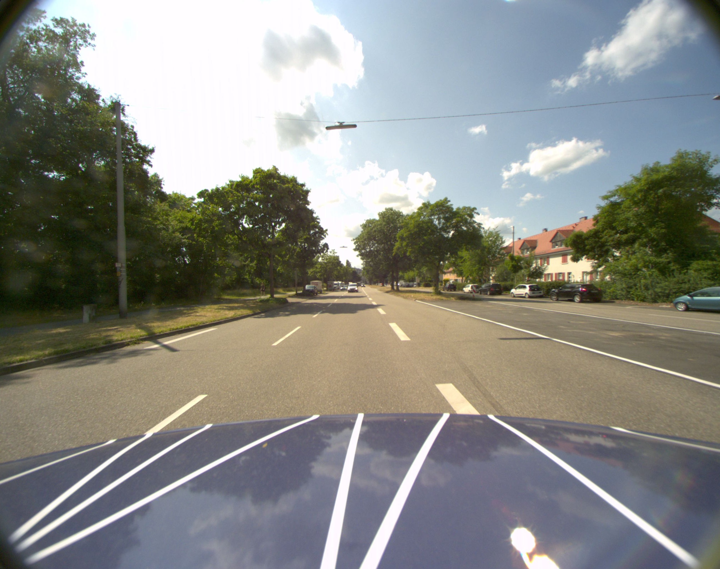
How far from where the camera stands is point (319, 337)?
824cm

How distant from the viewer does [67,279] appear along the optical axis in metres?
12.9

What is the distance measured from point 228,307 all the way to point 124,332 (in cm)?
907

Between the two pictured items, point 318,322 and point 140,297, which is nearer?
point 318,322

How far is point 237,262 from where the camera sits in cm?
2905

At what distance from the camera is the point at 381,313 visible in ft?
44.6

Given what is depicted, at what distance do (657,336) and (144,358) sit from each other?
1380 centimetres

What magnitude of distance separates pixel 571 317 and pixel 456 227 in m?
14.2

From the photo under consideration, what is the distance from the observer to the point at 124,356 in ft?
21.9

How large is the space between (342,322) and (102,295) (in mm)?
15846

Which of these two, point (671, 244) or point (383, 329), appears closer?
point (383, 329)

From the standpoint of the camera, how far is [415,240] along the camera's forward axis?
2613 centimetres

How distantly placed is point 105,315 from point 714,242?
119 ft

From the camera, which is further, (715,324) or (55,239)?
(55,239)

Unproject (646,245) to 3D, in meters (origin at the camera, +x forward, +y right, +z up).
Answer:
(20.56, 23.16, 3.37)

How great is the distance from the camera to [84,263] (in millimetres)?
13229

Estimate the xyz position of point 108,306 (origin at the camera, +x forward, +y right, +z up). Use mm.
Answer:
(15629, -15637, -1173)

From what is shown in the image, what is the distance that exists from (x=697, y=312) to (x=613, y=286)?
7.31m

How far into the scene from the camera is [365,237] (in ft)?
118

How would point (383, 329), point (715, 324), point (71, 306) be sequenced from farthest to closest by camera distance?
point (71, 306), point (715, 324), point (383, 329)

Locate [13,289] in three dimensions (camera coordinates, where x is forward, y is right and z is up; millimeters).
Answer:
(12244, -16854, -96)

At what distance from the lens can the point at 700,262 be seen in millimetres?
14447

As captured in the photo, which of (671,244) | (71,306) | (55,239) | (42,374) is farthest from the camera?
(671,244)
